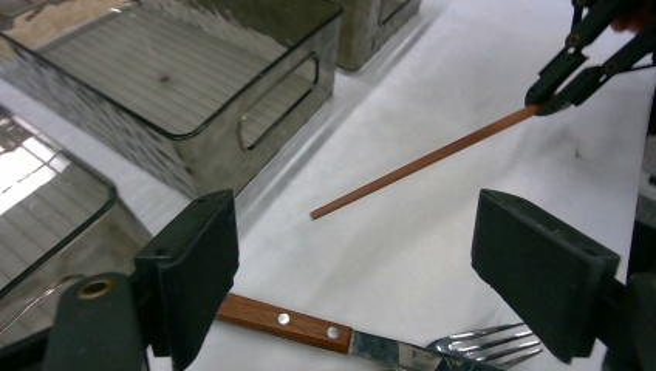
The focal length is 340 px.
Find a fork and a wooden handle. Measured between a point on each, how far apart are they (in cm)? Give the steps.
Fork: pixel (500, 345), depth ≈ 18.5 cm
Wooden handle: pixel (245, 313), depth ≈ 17.9 cm
Offset in the image plane ≈ 14.1 cm
Depth offset = 18.5 − 17.9 = 0.6 cm
Straight-line distance = √(offset in the image plane² + depth offset²) = √(14.1² + 0.6²) = 14.1 cm
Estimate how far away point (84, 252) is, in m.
0.14
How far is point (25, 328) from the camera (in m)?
0.13
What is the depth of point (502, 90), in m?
0.31
